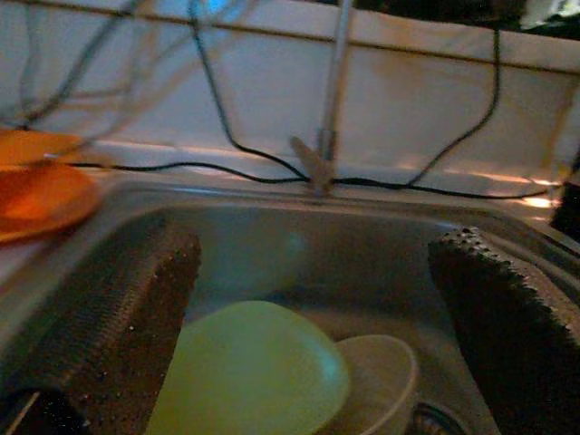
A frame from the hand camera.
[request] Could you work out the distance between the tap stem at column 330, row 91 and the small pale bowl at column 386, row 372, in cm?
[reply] about 34.1 centimetres
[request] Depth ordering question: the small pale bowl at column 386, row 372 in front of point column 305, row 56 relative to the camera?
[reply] yes
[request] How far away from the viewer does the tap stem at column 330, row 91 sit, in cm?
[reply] about 47.1 centimetres
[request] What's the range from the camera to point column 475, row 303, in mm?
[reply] about 82 millimetres
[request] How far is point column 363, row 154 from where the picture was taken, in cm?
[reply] about 55.9 centimetres
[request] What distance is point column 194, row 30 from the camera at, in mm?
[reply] about 449 millimetres
